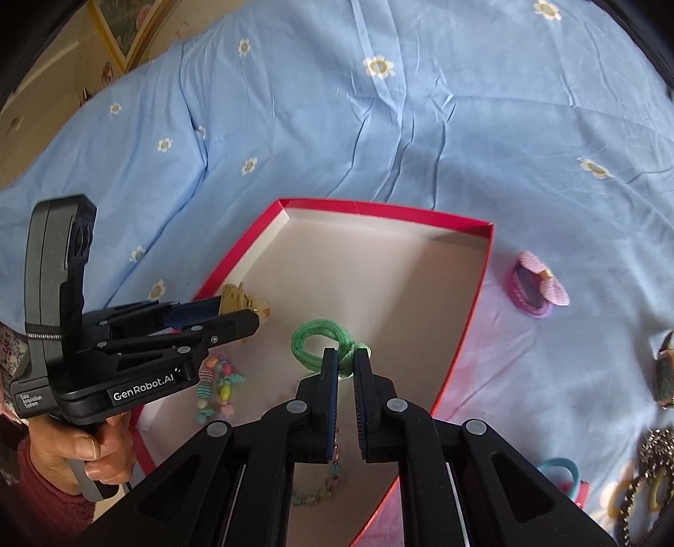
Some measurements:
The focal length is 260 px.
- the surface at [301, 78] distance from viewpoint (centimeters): 35
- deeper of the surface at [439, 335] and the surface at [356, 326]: surface at [356, 326]
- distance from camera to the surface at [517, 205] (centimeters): 18
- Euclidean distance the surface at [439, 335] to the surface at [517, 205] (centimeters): 14
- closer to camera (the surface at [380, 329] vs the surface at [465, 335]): surface at [465, 335]
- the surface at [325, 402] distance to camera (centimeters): 8
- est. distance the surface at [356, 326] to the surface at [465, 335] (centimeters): 8
